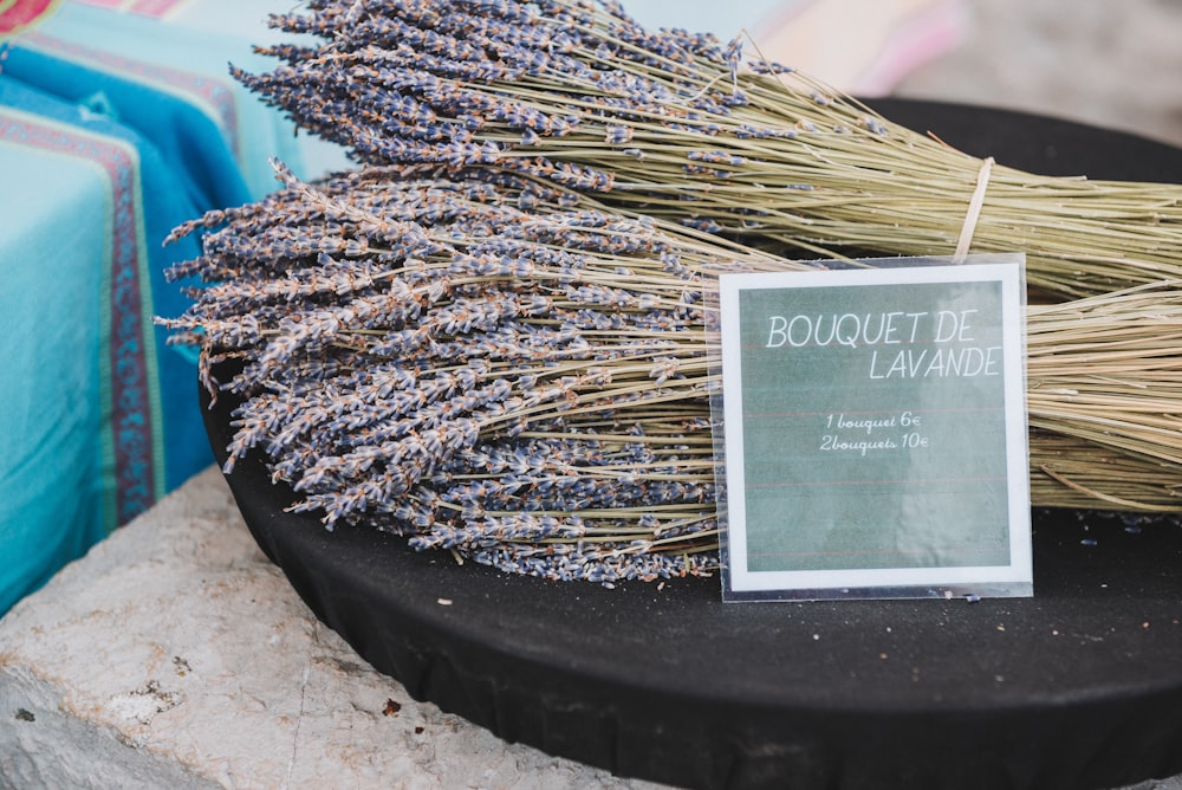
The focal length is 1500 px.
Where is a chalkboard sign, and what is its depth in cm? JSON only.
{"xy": [875, 431], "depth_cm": 55.0}
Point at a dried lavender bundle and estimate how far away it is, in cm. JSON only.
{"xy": [469, 368], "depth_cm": 54.0}
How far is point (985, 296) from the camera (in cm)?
55.0
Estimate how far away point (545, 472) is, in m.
0.556
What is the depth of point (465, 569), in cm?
55.3
